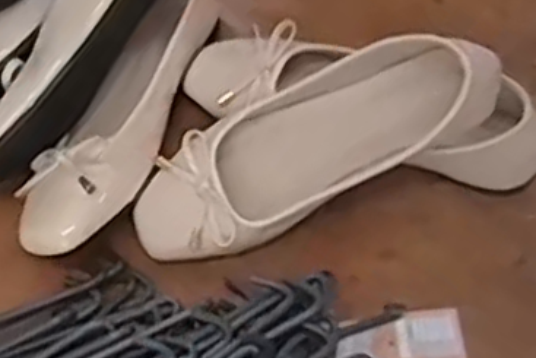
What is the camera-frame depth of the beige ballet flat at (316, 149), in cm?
57.0
